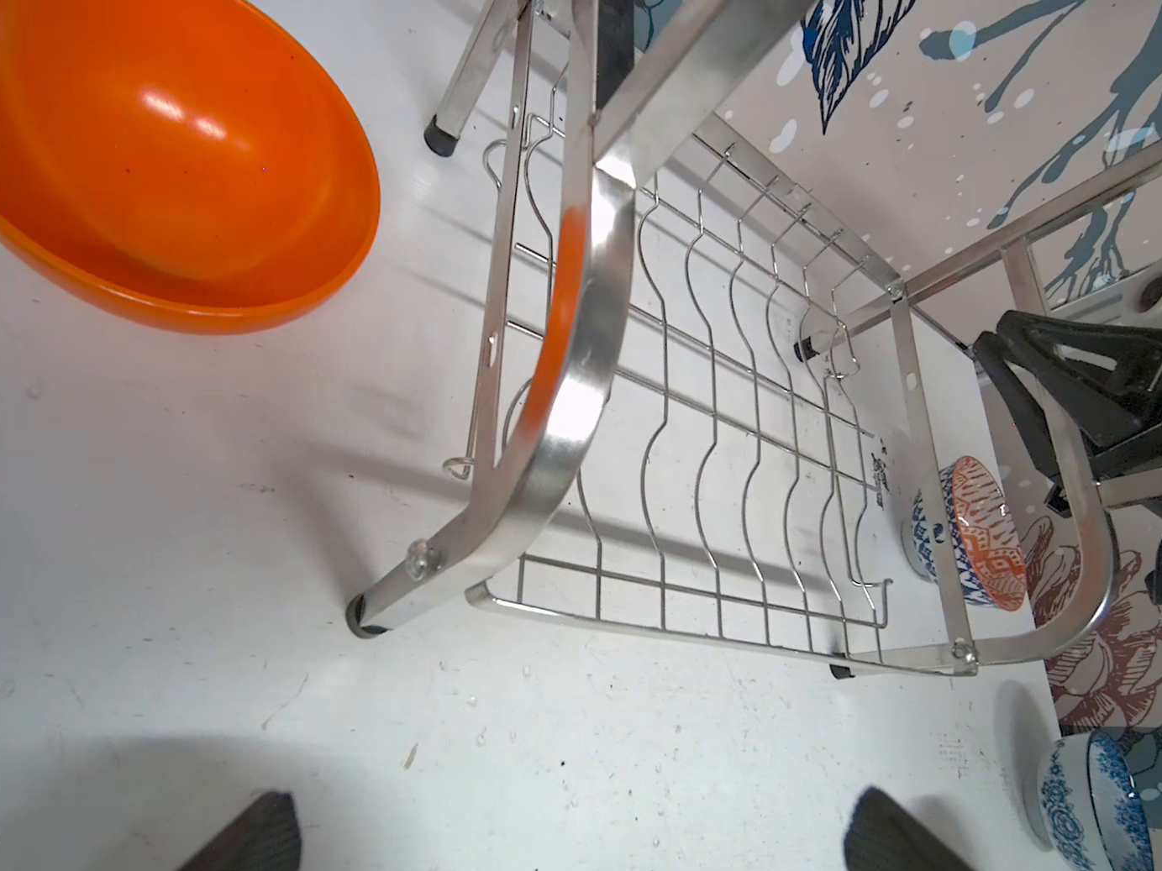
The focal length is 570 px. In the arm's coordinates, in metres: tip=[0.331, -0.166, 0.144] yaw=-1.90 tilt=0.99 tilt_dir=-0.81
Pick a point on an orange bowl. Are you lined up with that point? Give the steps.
Orange bowl: at (149, 141)
Spot straight below the gripper: (339, 773)
Gap right in the picture ≈ -0.094 m
Gap up in the picture ≈ 0.186 m
Picture right, in the arm's axes = (cos(yaw), sin(yaw)) = (cos(-1.90), sin(-1.90)) = (-0.323, -0.946)
Picture up, in the arm's axes = (-sin(yaw), cos(yaw)) = (0.946, -0.323)
Move = gap right × picture right + gap up × picture up = -0.094 × (-0.323, -0.946) + 0.186 × (0.946, -0.323) = (0.206, 0.029) m
New position = tip + move = (0.331, -0.166) + (0.206, 0.029) = (0.537, -0.137) m
Length of the move = √(0.206² + 0.029²) = 0.208 m
Lined up (within 0.02 m)? 0.208 ≥ 0.02, so no
